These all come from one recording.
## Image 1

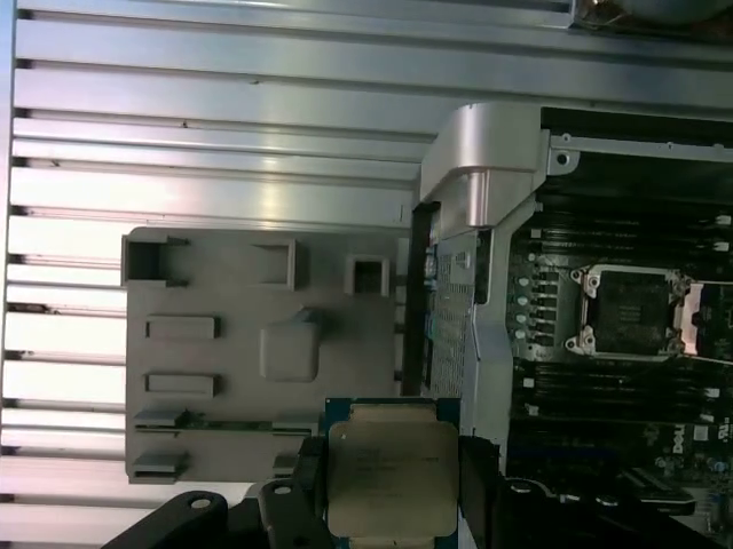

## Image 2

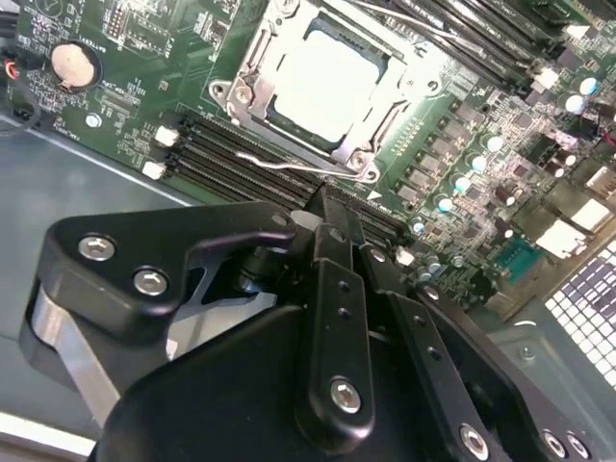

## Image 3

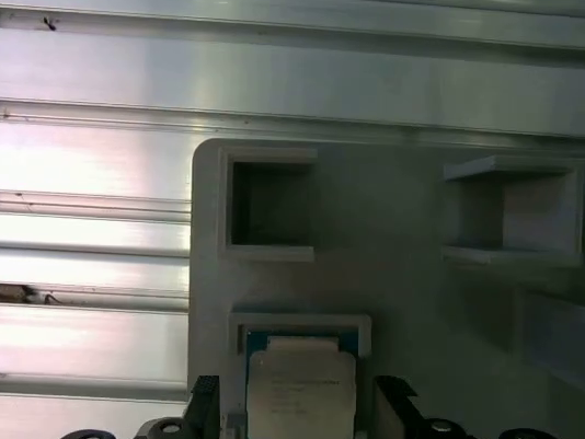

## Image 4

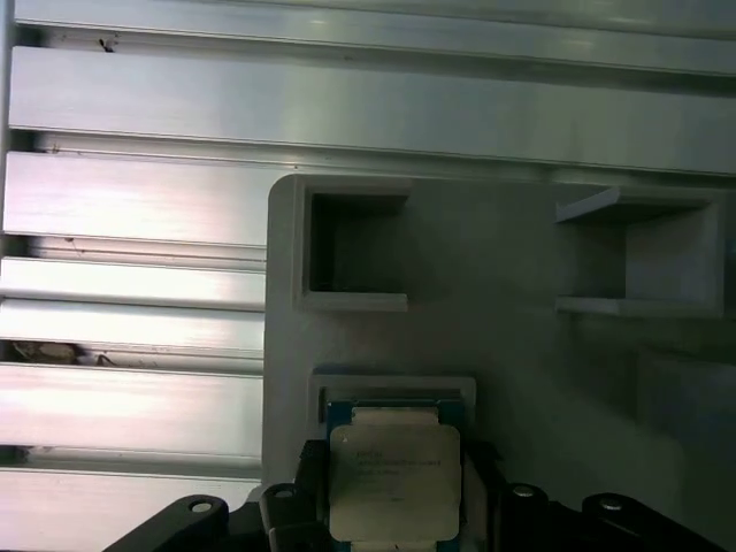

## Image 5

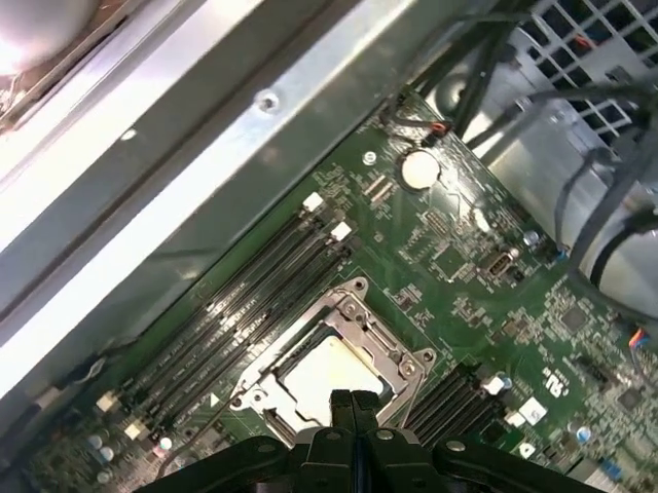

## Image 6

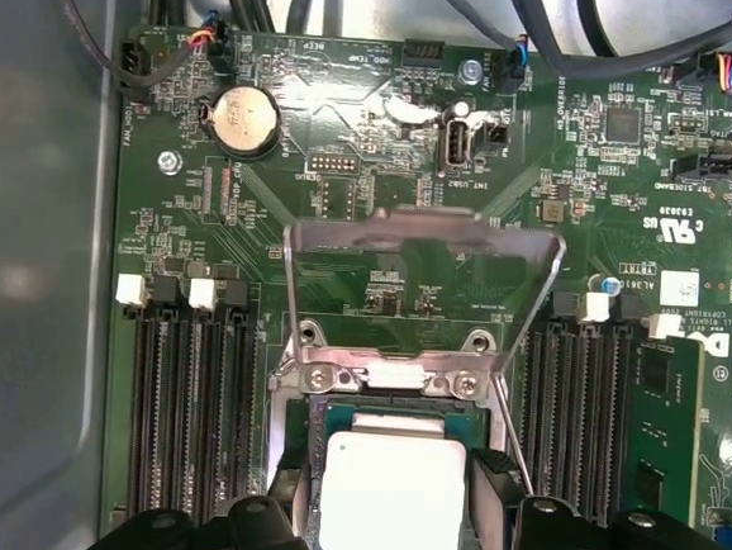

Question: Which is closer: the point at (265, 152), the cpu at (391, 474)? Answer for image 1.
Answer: cpu at (391, 474)

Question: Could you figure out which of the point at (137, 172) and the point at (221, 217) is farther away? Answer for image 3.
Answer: point at (137, 172)

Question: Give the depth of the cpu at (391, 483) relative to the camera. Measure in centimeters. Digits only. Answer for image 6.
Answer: 15.0

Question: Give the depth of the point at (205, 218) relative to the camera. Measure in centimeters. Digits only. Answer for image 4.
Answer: 17.2

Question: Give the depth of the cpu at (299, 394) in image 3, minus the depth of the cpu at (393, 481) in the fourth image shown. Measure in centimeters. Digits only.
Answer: 2.5

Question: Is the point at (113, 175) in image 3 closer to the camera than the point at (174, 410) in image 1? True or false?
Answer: True.

